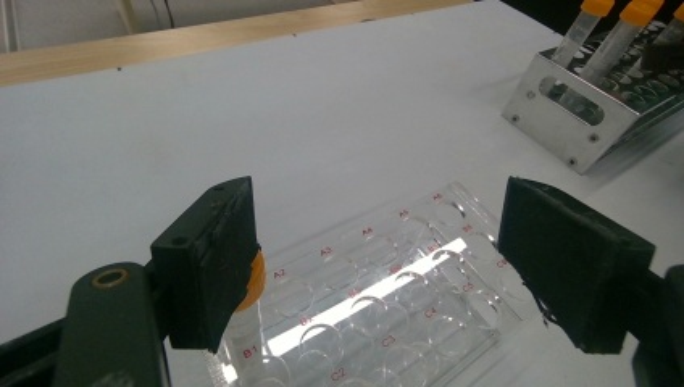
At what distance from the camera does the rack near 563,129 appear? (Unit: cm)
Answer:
Roughly 33.1 centimetres.
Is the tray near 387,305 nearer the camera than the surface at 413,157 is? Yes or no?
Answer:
Yes.
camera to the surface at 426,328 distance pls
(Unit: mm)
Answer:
Roughly 218 millimetres.
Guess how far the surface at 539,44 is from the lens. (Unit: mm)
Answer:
Roughly 513 millimetres.
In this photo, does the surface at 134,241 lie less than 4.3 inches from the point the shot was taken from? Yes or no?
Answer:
No.
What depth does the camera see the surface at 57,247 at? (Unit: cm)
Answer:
Roughly 22.3 centimetres.
